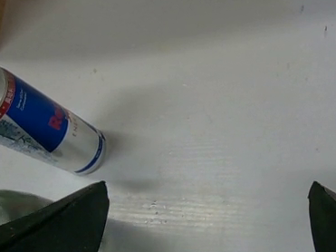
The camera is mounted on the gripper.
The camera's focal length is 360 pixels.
The can at column 26, row 120 is at a depth of 26.7 centimetres.
The side-to-side move that centers the gripper on the can at column 26, row 120 is 14.1 centimetres left.
